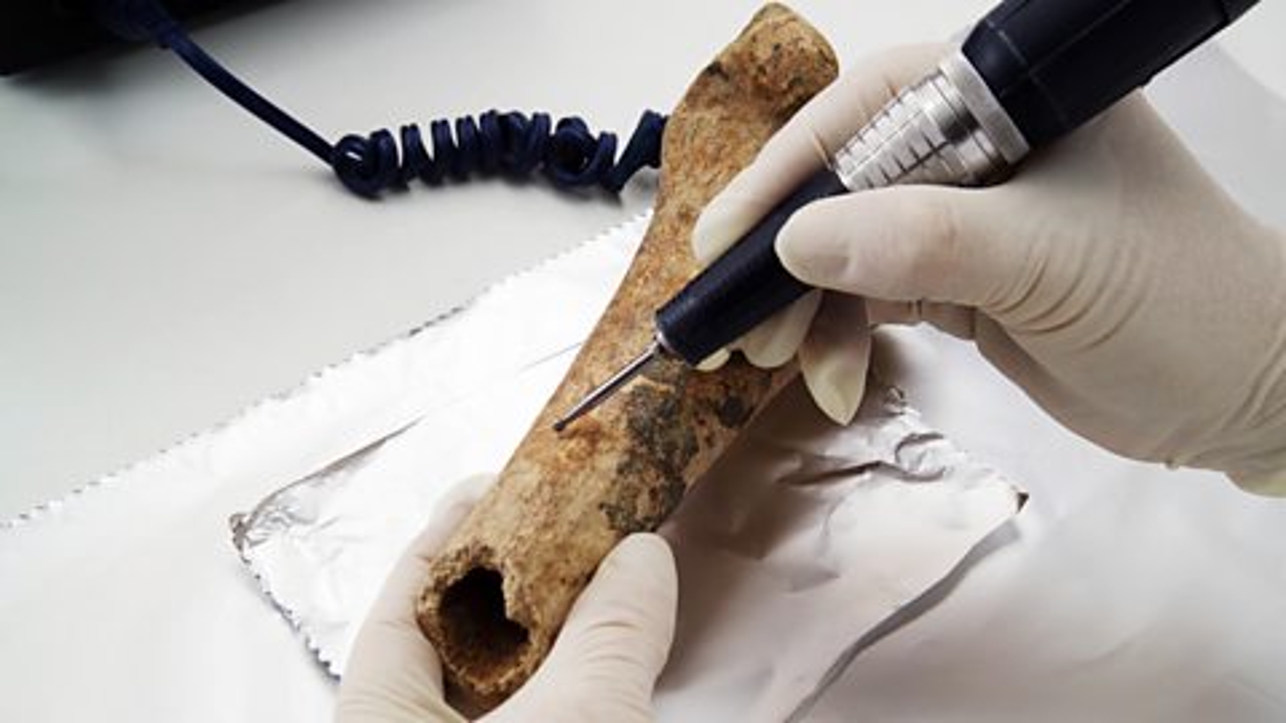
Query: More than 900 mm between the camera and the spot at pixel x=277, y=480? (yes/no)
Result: no
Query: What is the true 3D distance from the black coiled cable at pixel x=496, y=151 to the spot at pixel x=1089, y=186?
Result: 227 mm
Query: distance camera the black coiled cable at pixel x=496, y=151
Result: 610 mm
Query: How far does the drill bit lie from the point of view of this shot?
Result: 455 mm
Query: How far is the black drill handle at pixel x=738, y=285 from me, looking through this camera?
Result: 435 mm
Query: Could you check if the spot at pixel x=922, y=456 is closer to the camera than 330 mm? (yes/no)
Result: no
